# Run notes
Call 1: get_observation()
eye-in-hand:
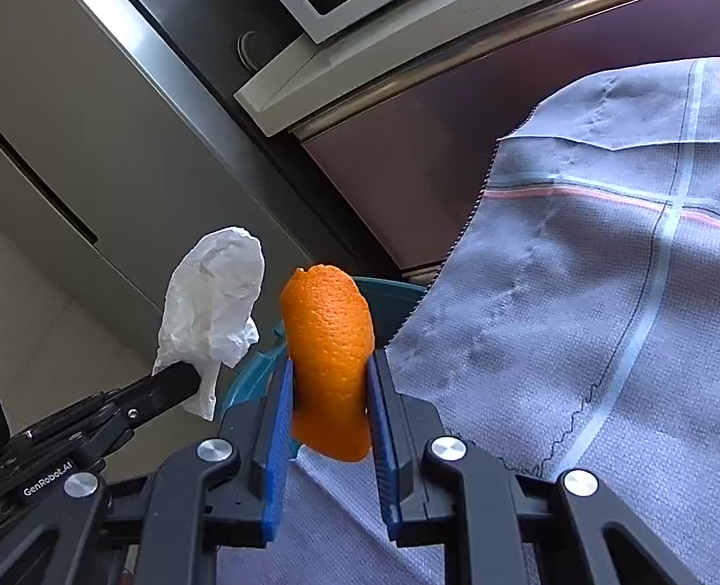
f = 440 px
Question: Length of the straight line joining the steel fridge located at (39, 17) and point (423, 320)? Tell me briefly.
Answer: Roughly 67.2 centimeters.

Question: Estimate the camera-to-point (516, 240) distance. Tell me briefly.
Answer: Close to 23.4 centimeters.

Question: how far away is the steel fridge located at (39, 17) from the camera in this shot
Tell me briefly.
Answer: That's 41.6 centimeters.

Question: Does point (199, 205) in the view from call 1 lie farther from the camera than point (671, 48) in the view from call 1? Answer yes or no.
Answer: Yes.

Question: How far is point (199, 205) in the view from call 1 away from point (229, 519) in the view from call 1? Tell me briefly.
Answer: approx 65.2 centimeters

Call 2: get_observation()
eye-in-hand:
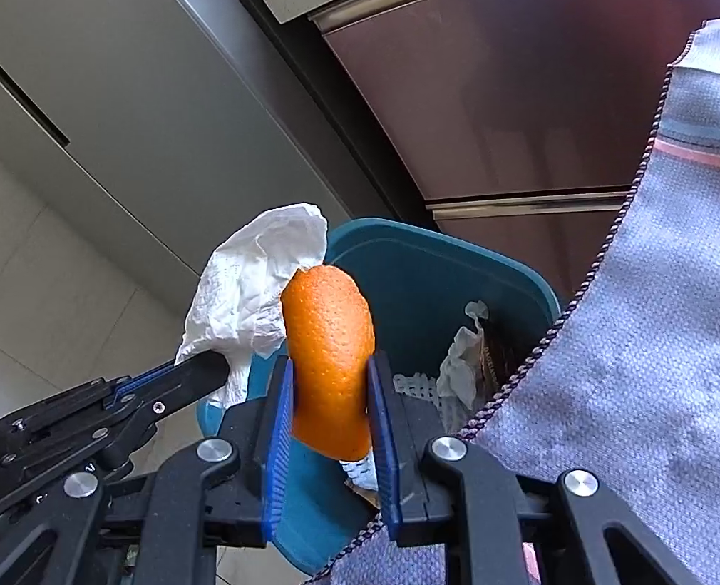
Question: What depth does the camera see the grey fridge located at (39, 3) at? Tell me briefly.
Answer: I'd estimate 36.4 centimeters.

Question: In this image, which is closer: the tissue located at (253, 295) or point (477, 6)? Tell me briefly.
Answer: I'd say the tissue located at (253, 295).

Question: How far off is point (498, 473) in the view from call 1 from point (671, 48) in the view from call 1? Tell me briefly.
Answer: About 52.1 centimeters, straight-line.

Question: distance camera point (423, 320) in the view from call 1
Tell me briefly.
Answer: About 24.3 centimeters from the camera.

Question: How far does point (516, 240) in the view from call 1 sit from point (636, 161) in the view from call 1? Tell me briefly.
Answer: Close to 8.6 centimeters.

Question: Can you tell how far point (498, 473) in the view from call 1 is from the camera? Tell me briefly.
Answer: 7.6 centimeters from the camera.

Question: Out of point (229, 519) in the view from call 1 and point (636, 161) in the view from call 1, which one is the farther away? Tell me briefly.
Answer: Point (636, 161) in the view from call 1, it's more distant.

